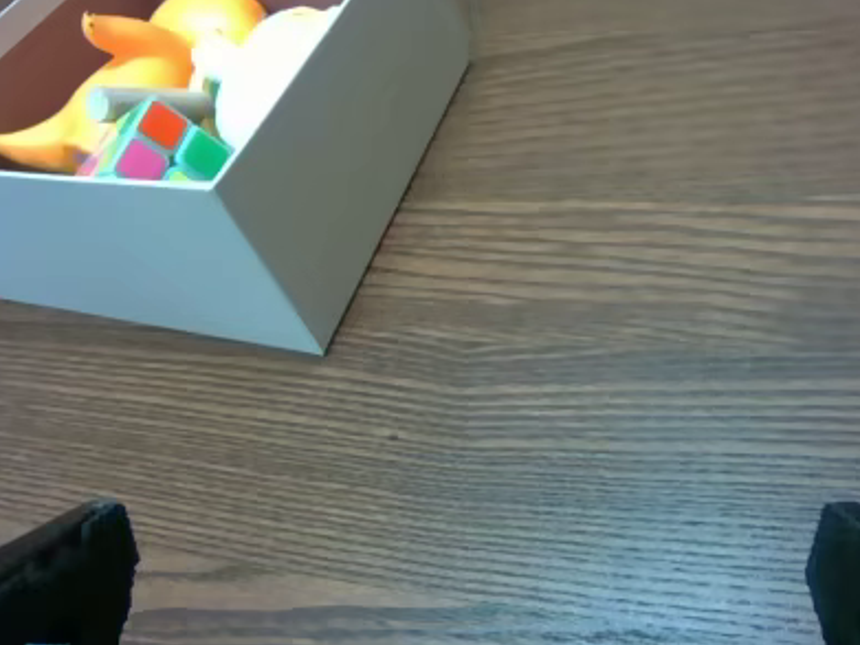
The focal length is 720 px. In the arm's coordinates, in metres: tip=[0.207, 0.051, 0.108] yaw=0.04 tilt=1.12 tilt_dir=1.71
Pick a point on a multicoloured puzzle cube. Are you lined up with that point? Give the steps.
Multicoloured puzzle cube: pixel (157, 146)
Where the gripper would land if lowered vertically: below the image
Offset right in the image ≈ -0.132 m
Offset up in the image ≈ 0.178 m
Image right, in the arm's axes = (cos(yaw), sin(yaw)) = (cos(0.04), sin(0.04)) = (0.999, 0.040)
Image up, in the arm's axes = (-sin(yaw), cos(yaw)) = (-0.040, 0.999)
Move = offset right × image right + offset up × image up = -0.132 × (0.999, 0.040) + 0.178 × (-0.040, 0.999) = (-0.139, 0.173) m
Target = tip + move = (0.207, 0.051) + (-0.139, 0.173) = (0.068, 0.224) m
Length of the move = √((-0.139)² + 0.173²) = 0.222 m
Lined up (within 0.02 m)? 0.222 ≥ 0.02, so no
